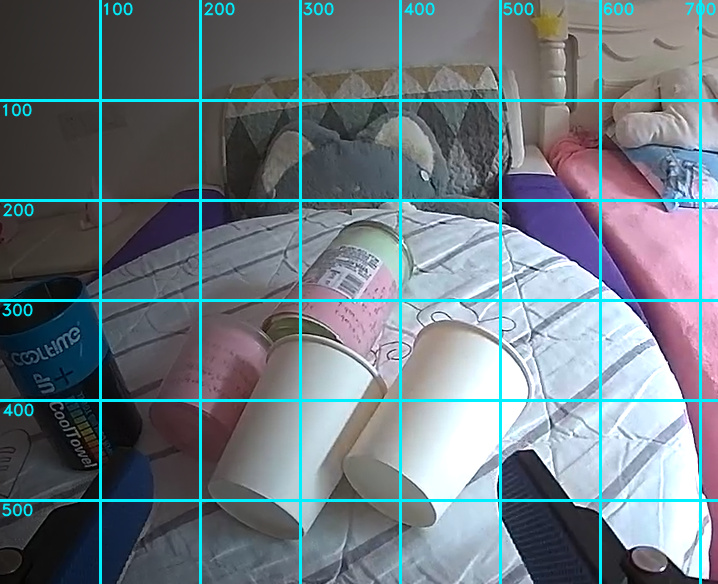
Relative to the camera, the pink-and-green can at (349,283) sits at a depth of 33.5 centimetres.
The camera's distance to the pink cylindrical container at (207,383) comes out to 27.6 centimetres.
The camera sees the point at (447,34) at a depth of 118.0 centimetres.
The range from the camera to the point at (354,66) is 124.9 centimetres.
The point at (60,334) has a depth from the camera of 24.2 centimetres.
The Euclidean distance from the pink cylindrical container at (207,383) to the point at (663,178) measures 101.1 centimetres.
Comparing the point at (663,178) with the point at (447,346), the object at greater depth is the point at (663,178).
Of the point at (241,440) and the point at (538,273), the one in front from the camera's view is the point at (241,440).
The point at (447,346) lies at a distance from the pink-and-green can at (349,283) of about 9.9 centimetres.
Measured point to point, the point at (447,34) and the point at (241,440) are 122.3 centimetres apart.
